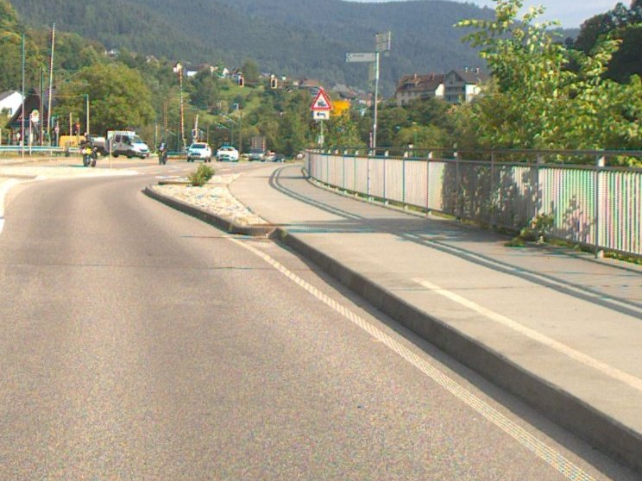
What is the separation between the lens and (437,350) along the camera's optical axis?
415 inches

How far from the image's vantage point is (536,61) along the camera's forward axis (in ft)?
69.7

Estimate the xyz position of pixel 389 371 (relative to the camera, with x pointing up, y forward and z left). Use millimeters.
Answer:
(-820, 9410, -442)

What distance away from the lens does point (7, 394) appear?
26.5 ft

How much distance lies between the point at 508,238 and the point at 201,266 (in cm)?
478

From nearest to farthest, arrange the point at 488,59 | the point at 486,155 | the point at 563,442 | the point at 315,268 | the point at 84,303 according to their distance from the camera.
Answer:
the point at 563,442, the point at 84,303, the point at 315,268, the point at 488,59, the point at 486,155

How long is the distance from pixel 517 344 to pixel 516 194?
428 inches

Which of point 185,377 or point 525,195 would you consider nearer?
point 185,377

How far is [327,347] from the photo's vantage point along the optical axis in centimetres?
1035

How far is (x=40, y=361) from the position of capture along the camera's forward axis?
366 inches

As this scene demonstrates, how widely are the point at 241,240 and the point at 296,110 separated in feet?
101

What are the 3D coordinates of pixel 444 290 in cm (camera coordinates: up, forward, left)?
(-42, 1301, -111)

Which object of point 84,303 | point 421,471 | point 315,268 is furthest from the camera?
point 315,268

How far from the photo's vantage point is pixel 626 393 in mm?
7771

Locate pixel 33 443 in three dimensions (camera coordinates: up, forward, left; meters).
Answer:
(-0.95, 6.78, 1.40)

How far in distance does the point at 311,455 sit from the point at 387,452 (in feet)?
1.30

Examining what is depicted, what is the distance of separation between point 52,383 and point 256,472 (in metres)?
2.48

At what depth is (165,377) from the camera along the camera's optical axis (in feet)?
28.7

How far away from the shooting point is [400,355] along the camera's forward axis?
10.2 metres

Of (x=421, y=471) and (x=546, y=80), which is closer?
(x=421, y=471)

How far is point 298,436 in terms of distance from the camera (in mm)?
7308

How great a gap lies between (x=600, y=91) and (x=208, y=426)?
14.7 meters

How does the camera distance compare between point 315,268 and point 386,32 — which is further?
point 386,32
